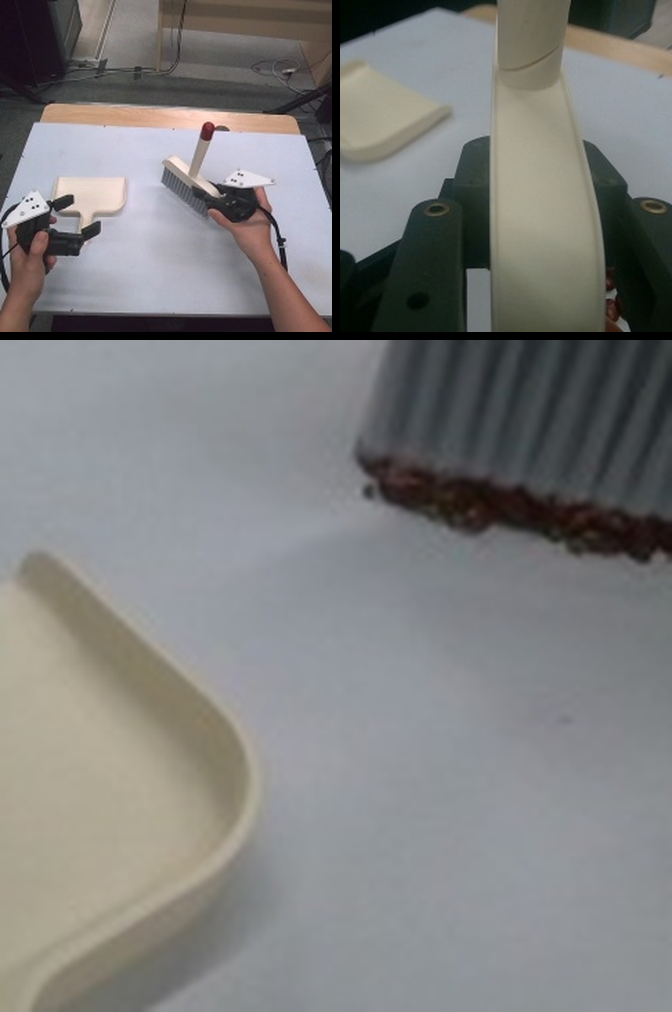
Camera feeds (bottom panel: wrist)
Estimate depth: the spot at column 115, row 668. I need it in centimetres. Leave out the unit. -> 26.0
Could you estimate how far the crumbs @ column 568, row 524 is from the camera (centimetres)? Leave out the unit. -> 34.8
Measure how far the spot at column 380, row 567 and the crumbs @ column 568, row 524 are from each other. I need it in centimetres. Leave out the unit. -> 6.7
is the camera less than 10 cm away from the spot at column 124, row 736
True or false? -> false
I'd like to know how much farther the spot at column 19, row 432 is than the spot at column 476, row 848 from where the camera is. I need it in centimetres. Leave out the unit. -> 8.2
Distance between the spot at column 19, row 432 and the spot at column 296, row 608 please
I need it in centimetres. Leave out the unit. -> 10.3
10 cm — is the spot at column 380, row 567 closer than that to the camera? True or false? -> false
How far does the spot at column 296, row 608 lie from the point of view of this shot (centimetres)? Leave out the unit. -> 30.0
